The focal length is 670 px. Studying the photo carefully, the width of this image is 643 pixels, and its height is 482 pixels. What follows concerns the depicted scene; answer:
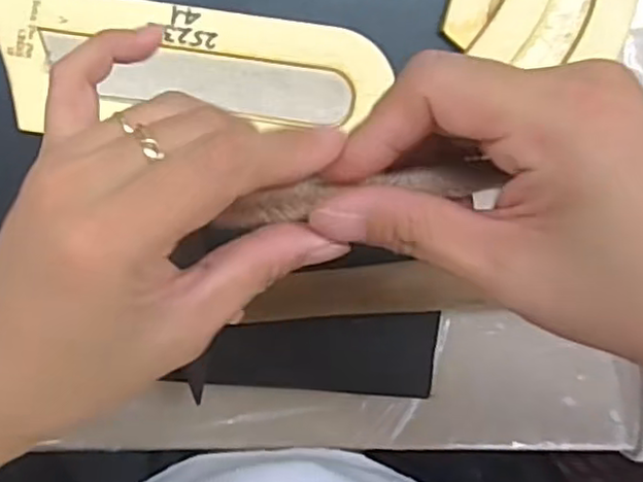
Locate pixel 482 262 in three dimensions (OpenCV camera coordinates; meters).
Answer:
(0.041, 0.004, 0.194)

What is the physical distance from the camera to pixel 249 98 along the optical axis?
1.052ft

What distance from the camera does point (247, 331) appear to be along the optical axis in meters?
0.337

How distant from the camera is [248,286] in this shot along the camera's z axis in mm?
198

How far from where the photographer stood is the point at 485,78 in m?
0.174

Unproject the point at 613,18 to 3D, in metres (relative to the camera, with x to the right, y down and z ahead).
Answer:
(0.134, -0.107, 0.336)

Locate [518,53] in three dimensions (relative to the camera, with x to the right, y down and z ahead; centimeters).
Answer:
(9.1, -9.1, 33.4)

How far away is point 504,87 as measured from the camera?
17.3 centimetres

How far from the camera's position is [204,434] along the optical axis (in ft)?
1.208

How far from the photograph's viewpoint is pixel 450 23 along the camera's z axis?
328mm

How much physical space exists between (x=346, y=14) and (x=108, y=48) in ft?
0.499

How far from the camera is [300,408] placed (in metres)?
0.380

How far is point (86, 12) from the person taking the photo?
0.962 ft

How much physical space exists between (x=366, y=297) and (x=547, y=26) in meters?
0.155
